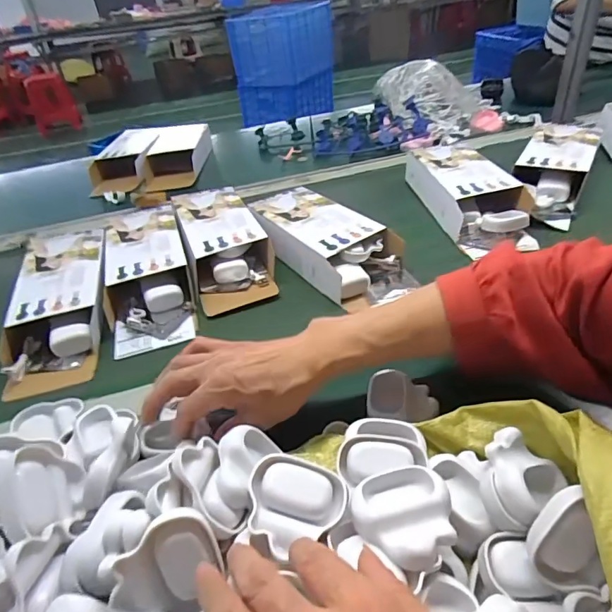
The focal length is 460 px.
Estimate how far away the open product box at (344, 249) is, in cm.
60.6
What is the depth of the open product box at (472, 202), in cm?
67.3
